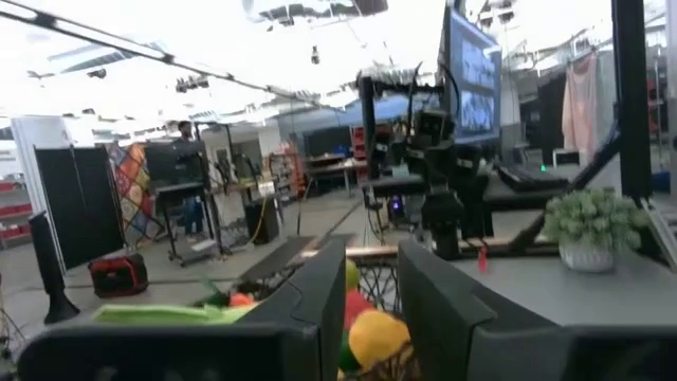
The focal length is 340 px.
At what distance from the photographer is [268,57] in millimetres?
4759

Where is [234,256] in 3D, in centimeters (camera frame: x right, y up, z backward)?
(-104.1, -61.0, -332.1)

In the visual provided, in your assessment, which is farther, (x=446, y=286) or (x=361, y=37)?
(x=361, y=37)

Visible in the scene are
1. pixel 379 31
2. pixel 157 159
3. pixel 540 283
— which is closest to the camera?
pixel 540 283

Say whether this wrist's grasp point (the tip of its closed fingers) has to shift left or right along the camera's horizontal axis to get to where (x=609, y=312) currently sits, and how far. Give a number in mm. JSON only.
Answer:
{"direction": "right", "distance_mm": 297}

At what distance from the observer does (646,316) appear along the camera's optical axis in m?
0.369

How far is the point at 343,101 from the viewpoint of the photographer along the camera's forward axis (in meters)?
4.910

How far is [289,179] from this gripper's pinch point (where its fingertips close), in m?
4.535

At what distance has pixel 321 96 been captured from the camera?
4.935m

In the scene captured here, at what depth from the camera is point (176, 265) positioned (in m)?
3.427

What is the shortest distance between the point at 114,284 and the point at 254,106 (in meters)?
2.907

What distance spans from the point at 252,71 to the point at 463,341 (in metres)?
5.262

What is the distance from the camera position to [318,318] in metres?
0.061

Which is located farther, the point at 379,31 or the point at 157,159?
the point at 379,31

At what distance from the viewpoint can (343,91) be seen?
483.0 centimetres

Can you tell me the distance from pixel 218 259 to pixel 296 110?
2.460 m

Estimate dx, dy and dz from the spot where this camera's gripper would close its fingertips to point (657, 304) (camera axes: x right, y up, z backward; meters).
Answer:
(0.348, -0.106, -0.276)

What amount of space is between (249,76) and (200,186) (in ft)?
6.305

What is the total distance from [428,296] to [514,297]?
0.443 metres

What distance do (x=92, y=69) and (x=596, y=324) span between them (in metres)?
5.500

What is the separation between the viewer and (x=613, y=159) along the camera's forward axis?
59.5cm

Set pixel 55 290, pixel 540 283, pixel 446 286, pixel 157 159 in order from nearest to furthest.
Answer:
pixel 446 286 → pixel 540 283 → pixel 55 290 → pixel 157 159

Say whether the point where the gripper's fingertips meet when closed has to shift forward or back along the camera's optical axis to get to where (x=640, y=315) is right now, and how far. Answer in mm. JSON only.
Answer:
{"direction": "forward", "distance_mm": 263}

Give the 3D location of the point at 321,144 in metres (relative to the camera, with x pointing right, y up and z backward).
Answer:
(-0.285, 0.681, -4.757)

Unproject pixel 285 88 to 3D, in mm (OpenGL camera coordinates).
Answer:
(-814, 1517, -4934)

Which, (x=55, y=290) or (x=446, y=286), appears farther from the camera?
(x=55, y=290)

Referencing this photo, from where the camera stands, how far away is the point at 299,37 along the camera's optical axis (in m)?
4.632
